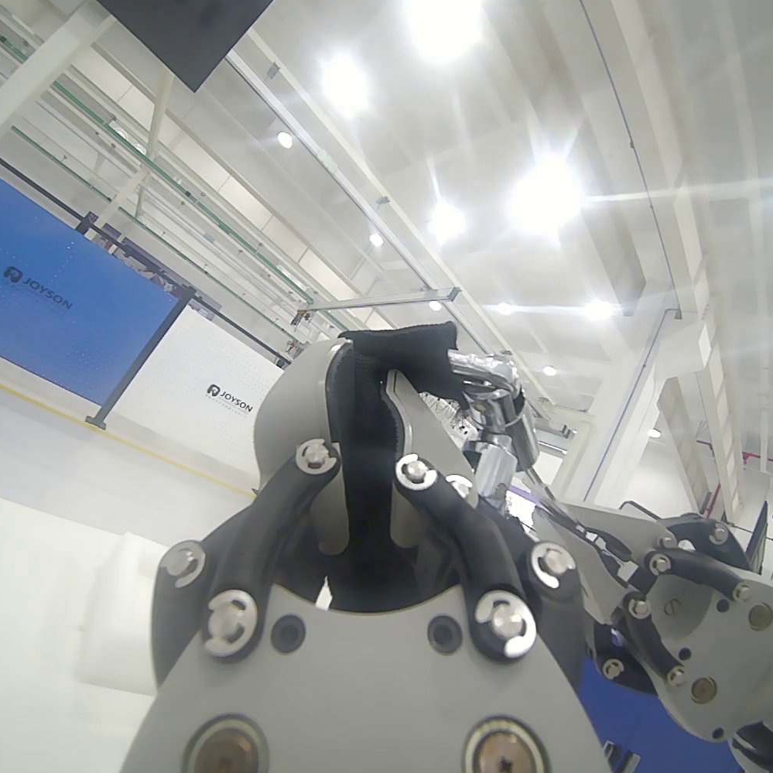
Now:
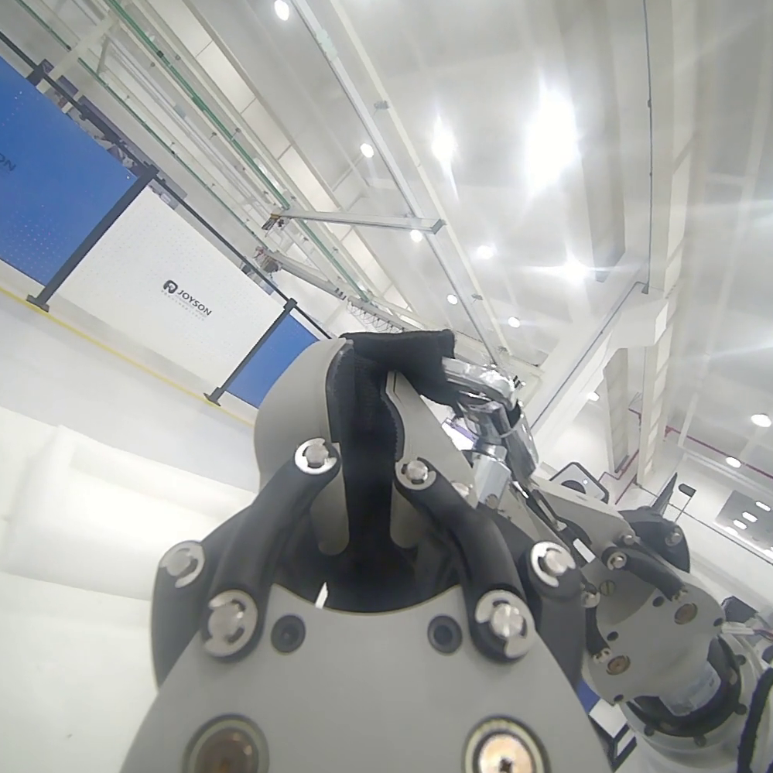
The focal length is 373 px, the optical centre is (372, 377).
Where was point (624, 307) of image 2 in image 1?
[661, 336]
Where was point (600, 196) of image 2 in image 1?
[606, 236]
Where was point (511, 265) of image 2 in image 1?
[534, 316]
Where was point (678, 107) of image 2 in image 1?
[661, 141]
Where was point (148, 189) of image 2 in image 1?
[188, 307]
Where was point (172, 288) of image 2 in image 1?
[215, 391]
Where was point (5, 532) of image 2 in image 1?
[80, 643]
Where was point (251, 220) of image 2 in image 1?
[280, 318]
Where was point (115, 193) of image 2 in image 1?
[160, 315]
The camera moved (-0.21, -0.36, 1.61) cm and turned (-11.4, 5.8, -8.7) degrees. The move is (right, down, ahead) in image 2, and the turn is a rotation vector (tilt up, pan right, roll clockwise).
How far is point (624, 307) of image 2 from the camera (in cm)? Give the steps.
In image 1: (661, 336)
Lens distortion: too large to triangulate
Estimated depth: about 445.6 cm
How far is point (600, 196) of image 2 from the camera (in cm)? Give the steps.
In image 1: (606, 236)
Lens distortion: small
Without the rotation = (606, 236) rotated by (11.4, -5.8, 8.7) degrees = (598, 193)
Parallax in y = 193 - 196 = -3 px, too small to triangulate
Estimated depth: about 389.1 cm
